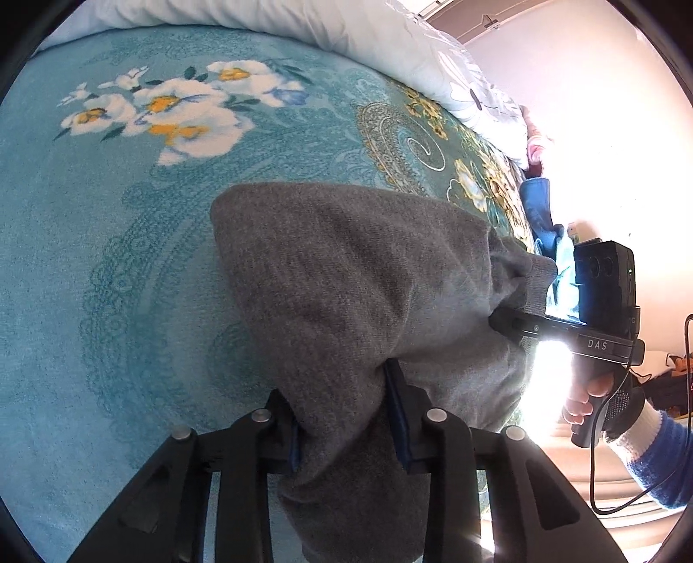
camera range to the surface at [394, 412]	0.082 metres.
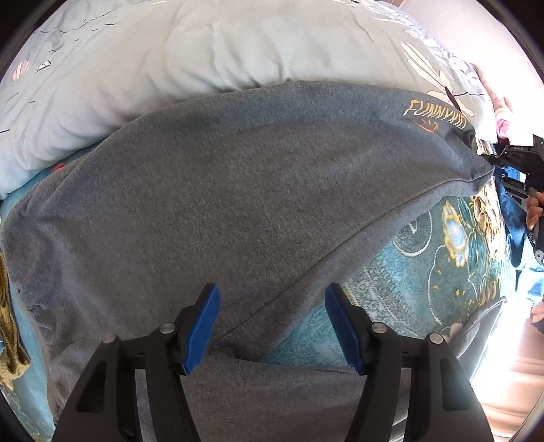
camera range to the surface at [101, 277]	0.119 metres.
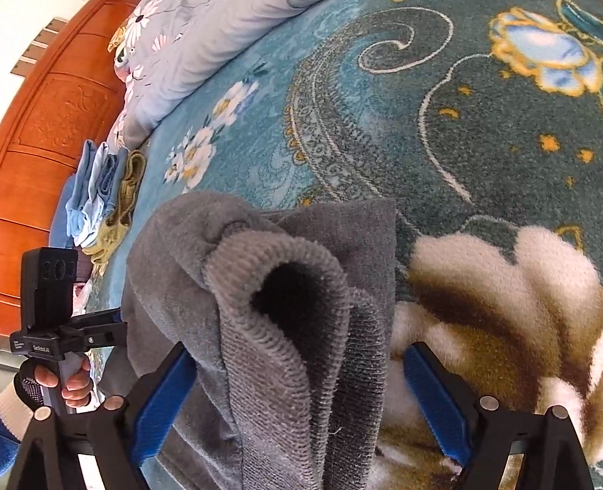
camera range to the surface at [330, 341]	0.065 metres.
